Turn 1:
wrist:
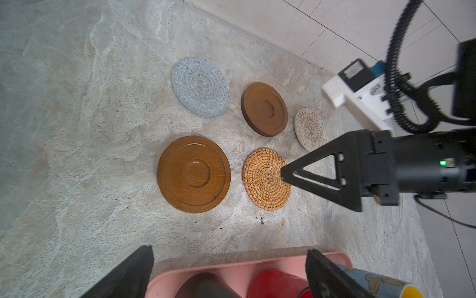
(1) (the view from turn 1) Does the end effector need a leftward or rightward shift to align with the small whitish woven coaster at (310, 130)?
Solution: Right
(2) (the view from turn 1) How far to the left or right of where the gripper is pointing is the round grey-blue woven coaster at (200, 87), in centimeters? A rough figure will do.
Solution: 5 centimeters left
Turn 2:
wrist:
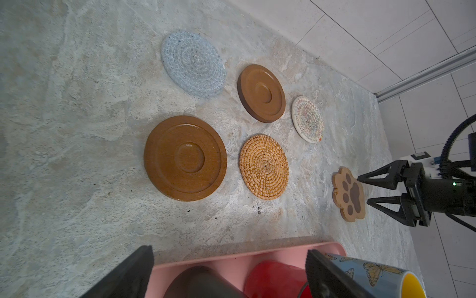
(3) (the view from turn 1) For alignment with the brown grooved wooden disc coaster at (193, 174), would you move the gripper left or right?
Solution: Left
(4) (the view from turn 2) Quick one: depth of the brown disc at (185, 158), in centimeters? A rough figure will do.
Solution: 22 centimeters
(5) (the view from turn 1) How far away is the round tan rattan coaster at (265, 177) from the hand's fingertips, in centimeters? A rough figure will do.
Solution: 22 centimeters
